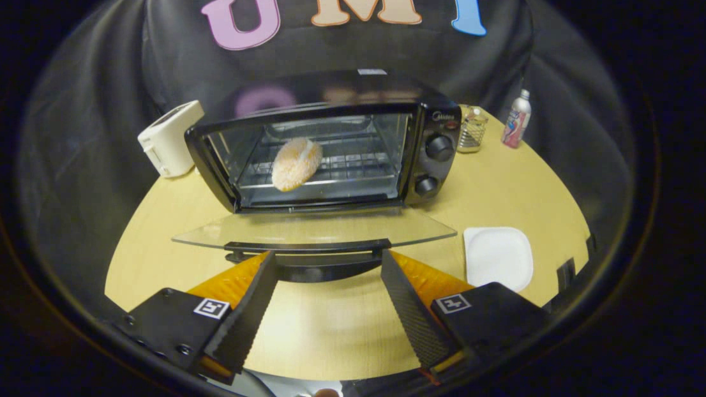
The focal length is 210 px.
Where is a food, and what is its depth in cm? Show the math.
Pixel: (299, 156)
Edges: (276, 155), (313, 174)
Size in pixels = sqrt((313 - 276)^2 + (174 - 155)^2) = 42 px
Actual size ≈ 5.6 cm
Distance from the camera = focal length * actual size / size in pixels = 210 * 5.6 / 42 = 28.0 cm
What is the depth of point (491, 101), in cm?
62.5
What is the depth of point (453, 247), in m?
0.26
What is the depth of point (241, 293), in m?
0.08
